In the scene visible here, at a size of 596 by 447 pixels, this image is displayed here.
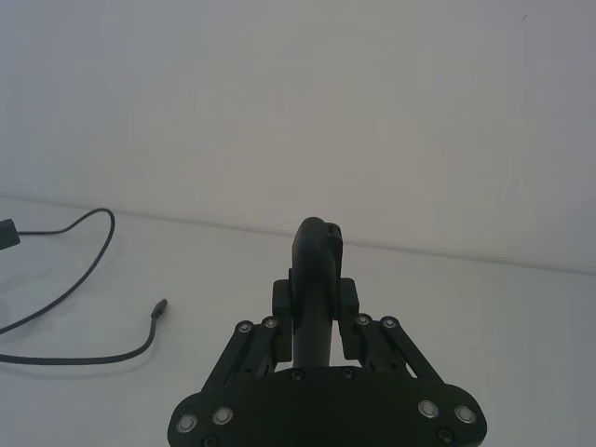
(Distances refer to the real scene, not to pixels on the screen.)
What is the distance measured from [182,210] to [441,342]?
0.44 meters

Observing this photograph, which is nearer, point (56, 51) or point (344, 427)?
point (344, 427)

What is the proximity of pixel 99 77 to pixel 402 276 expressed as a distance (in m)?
0.52

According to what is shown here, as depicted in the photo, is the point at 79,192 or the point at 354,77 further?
the point at 79,192

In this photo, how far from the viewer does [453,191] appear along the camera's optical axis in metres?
0.49

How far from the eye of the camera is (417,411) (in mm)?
101

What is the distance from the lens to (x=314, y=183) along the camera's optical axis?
535 millimetres

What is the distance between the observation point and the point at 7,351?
35.7 centimetres

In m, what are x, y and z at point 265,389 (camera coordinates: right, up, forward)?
(-0.010, -0.049, 0.108)

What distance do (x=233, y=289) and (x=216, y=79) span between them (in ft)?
0.92

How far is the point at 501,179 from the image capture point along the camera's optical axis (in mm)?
472

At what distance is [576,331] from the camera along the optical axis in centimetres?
40.8

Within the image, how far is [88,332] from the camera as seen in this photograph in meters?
0.38

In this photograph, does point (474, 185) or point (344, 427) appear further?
point (474, 185)

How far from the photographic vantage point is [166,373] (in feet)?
1.12

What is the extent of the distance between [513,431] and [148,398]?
0.32 meters

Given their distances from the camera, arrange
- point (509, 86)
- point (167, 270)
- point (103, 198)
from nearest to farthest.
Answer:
point (509, 86) < point (167, 270) < point (103, 198)

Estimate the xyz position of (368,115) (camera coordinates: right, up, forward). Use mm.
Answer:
(88, 138, 470)

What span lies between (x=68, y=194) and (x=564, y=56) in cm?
75.9

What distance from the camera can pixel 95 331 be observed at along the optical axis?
38.1cm

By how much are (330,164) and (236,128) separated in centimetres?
14.3

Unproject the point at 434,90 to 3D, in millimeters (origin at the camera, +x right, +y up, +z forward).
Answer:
(162, 160, 437)

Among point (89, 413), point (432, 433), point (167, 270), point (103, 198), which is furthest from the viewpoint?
point (103, 198)
